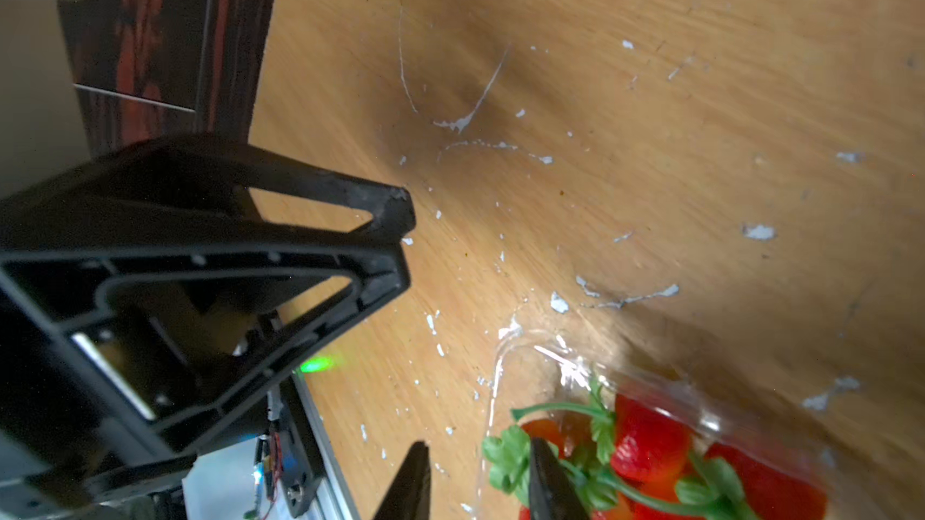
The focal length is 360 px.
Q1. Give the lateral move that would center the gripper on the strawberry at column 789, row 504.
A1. 3.1 inches right

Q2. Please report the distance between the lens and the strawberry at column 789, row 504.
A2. 3.5 inches

